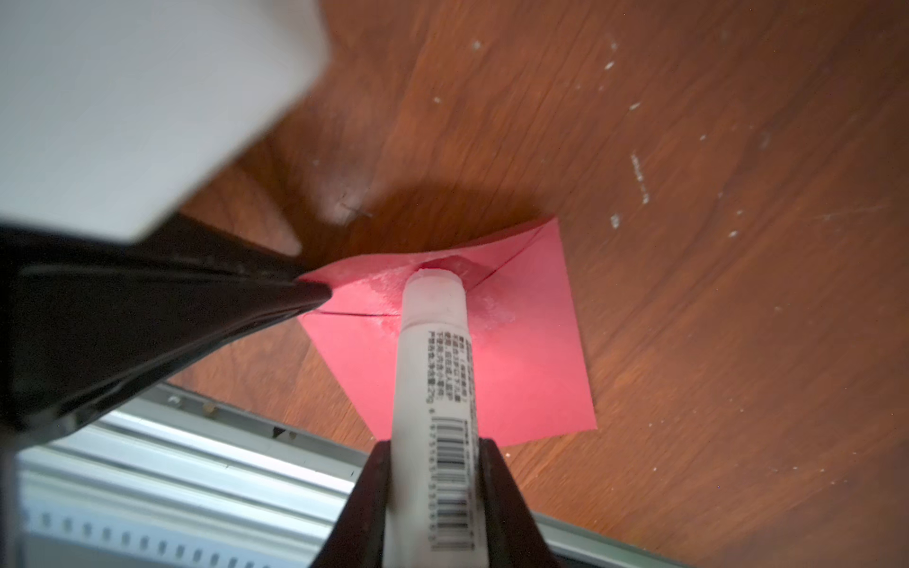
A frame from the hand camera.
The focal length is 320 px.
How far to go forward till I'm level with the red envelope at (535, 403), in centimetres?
5.4 cm

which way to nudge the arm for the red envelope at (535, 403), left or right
right

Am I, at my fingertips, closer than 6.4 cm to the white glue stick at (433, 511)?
yes

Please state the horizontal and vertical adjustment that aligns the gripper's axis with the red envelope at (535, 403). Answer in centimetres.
right: 4.7 cm, down: 3.5 cm

